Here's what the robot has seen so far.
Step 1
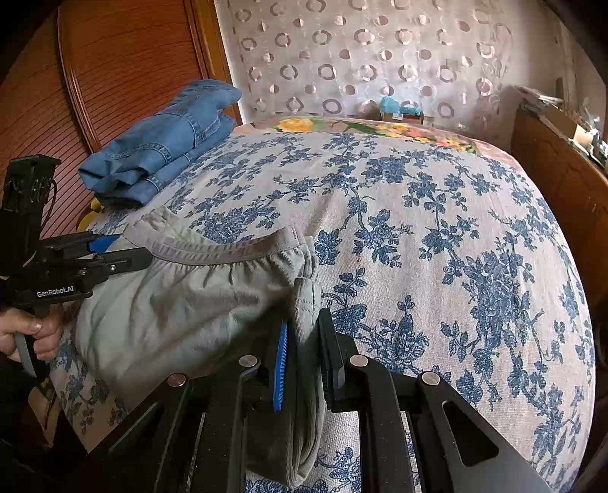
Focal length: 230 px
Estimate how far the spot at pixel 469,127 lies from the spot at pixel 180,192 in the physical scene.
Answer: 1.998 meters
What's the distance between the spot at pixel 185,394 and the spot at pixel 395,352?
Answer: 0.104 meters
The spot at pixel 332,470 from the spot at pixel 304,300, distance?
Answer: 0.087 meters
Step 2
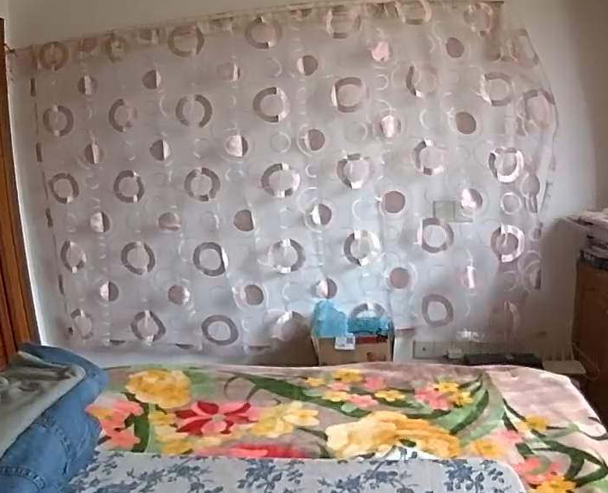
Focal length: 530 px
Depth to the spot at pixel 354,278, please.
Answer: 2.241 meters
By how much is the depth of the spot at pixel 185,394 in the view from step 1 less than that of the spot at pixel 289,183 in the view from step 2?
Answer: 2.158 meters
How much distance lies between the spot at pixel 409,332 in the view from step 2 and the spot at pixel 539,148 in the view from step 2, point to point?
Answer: 0.948 meters
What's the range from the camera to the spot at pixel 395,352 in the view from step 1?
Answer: 0.117 meters
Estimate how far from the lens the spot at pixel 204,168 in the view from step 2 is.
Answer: 2.237 meters
